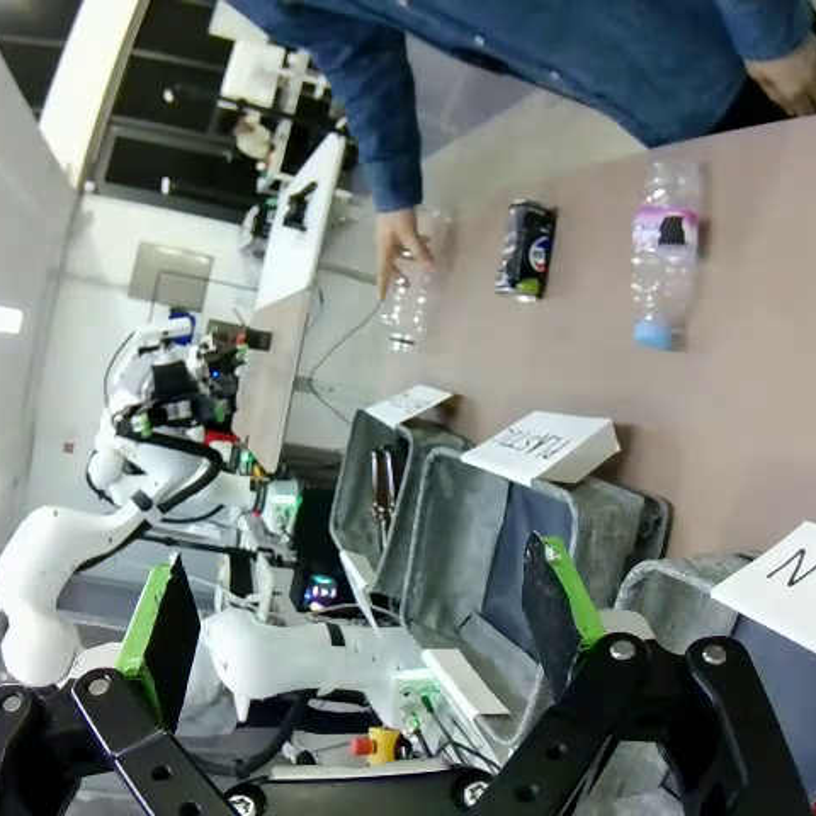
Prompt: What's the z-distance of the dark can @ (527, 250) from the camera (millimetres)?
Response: 652 millimetres

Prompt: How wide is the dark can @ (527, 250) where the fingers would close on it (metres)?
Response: 0.06 metres

